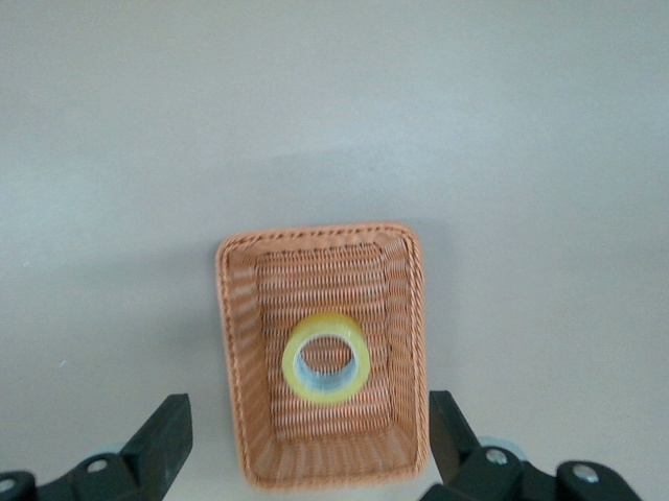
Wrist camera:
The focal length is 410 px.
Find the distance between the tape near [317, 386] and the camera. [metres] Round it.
0.53
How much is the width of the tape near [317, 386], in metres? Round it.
0.11
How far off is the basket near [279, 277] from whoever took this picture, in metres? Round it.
0.54
